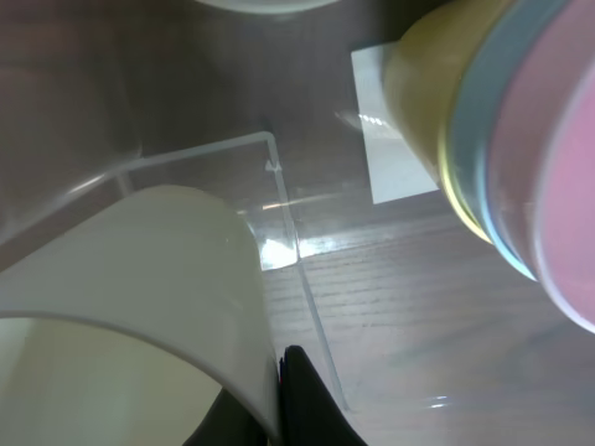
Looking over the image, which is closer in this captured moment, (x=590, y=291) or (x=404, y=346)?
(x=590, y=291)

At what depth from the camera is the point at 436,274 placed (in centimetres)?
22.9

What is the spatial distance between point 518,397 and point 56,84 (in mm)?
327

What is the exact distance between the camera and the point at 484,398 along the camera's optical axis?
0.27m

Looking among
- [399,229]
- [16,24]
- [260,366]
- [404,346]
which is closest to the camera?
[260,366]

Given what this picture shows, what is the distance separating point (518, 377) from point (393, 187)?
0.16 m

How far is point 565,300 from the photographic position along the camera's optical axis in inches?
3.26

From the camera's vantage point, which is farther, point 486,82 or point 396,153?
point 396,153

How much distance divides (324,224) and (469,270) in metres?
0.09

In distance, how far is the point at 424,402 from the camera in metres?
0.27

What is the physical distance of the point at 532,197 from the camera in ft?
0.24

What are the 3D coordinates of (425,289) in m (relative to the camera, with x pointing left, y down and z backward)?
(-0.072, 0.037, -0.232)

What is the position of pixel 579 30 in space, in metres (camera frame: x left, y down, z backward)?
(-0.043, -0.030, -0.065)

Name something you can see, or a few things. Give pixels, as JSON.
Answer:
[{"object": "cream cup", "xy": [114, 323]}]

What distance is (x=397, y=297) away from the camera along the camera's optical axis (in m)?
0.23

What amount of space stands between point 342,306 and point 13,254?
0.18 metres

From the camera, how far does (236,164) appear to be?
192 mm

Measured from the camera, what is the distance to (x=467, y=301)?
23.8 centimetres
